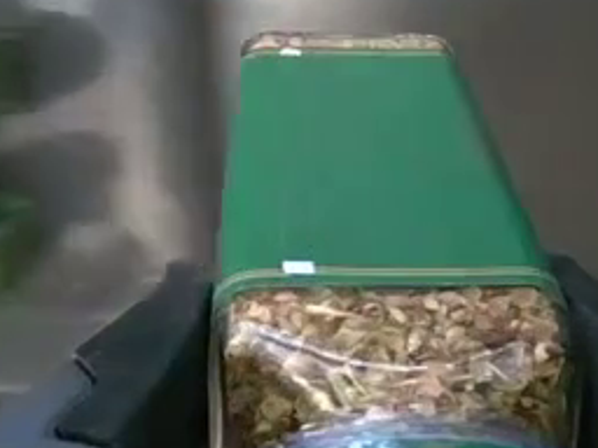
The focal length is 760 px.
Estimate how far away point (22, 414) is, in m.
0.063
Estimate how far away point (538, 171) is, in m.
0.283
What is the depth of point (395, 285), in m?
0.083
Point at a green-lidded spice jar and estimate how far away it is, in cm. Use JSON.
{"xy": [386, 297], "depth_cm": 8.2}
